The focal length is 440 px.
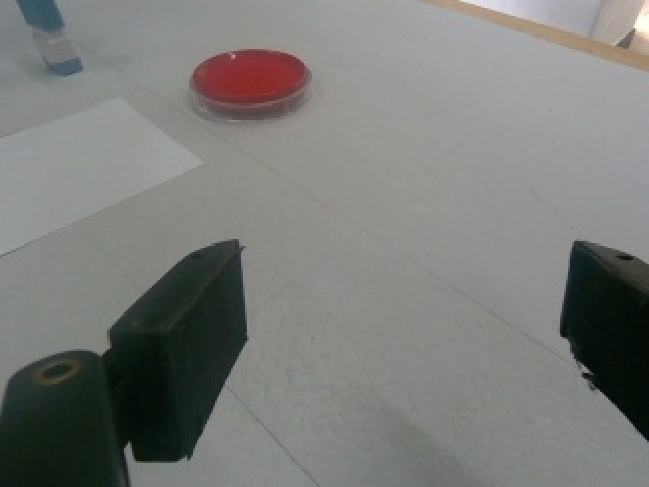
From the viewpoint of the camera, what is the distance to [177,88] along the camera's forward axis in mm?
315

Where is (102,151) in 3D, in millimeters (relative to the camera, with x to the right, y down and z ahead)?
(-125, -52, 261)

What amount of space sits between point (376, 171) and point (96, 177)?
149 millimetres

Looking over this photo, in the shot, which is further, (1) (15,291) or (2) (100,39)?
(2) (100,39)

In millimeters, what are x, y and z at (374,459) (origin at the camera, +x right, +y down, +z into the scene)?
(16, 68, 137)

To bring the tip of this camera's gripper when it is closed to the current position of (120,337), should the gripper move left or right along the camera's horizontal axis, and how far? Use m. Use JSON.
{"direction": "left", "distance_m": 0.048}

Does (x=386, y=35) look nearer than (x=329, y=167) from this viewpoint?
No

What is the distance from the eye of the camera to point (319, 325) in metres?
0.173

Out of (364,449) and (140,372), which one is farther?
(364,449)

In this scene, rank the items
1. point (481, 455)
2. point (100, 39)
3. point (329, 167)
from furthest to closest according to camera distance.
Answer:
1. point (100, 39)
2. point (329, 167)
3. point (481, 455)

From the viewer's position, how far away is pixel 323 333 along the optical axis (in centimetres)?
17.1

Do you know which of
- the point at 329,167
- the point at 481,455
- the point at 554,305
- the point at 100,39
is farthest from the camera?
the point at 100,39

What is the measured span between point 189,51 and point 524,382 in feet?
1.114

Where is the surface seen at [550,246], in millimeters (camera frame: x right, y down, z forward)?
(107, 1, 199)

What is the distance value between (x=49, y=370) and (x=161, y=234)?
0.155 meters

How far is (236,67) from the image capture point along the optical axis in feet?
1.009

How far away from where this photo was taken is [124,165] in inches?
9.90

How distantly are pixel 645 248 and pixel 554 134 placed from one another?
0.330 ft

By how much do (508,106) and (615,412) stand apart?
0.705 feet

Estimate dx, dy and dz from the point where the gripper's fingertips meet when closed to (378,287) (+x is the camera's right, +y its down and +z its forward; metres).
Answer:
(0.004, 0.012, 0.075)

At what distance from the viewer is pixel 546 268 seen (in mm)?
189

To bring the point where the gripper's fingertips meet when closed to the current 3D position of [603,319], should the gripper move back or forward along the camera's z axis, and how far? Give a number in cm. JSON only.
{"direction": "back", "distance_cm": 3.1}

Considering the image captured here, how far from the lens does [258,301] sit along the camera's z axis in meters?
0.183

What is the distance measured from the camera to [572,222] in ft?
0.689

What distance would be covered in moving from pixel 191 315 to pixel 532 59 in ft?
1.215

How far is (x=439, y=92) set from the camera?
0.307m

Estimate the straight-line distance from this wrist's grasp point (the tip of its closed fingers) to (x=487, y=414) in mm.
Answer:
72
